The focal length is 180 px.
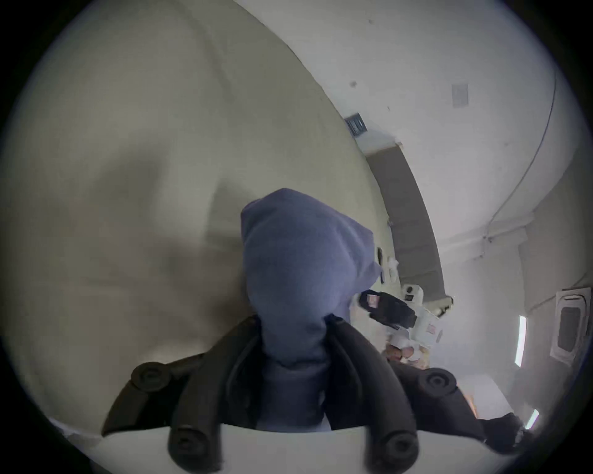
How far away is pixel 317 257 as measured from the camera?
3.38 inches

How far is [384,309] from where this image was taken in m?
0.26

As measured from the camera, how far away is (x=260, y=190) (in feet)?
0.55

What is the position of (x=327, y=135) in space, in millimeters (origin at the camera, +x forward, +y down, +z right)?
(433, -287, 86)

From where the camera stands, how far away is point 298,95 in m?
0.33

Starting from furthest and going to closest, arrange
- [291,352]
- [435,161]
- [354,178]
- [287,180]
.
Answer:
1. [435,161]
2. [354,178]
3. [287,180]
4. [291,352]

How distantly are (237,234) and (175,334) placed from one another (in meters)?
0.09

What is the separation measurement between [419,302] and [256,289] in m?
0.33

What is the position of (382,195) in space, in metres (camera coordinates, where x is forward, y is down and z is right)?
(1.097, -0.290, 0.590)

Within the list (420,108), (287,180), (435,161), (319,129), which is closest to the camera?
(287,180)

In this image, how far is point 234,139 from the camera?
0.15 m

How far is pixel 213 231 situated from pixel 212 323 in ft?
0.21

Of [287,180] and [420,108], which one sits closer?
[287,180]

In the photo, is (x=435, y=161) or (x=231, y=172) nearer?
(x=231, y=172)

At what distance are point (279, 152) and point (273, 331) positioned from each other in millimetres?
202

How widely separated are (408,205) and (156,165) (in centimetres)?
122.2

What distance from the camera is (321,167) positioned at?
1.051 feet

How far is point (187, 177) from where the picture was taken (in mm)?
103

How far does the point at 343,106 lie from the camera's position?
932 millimetres

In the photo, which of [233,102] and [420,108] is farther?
[420,108]

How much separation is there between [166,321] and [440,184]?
2.49 meters

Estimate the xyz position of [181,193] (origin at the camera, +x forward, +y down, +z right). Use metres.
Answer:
(0.099, -0.029, -0.077)

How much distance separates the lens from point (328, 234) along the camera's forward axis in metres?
0.09
